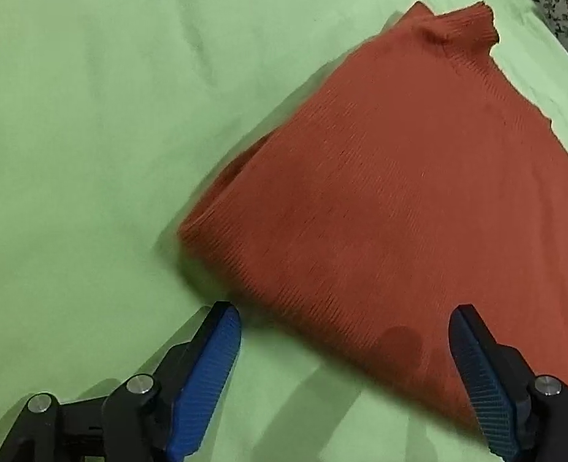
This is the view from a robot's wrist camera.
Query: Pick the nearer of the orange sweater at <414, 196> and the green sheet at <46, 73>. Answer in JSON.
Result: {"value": "green sheet"}
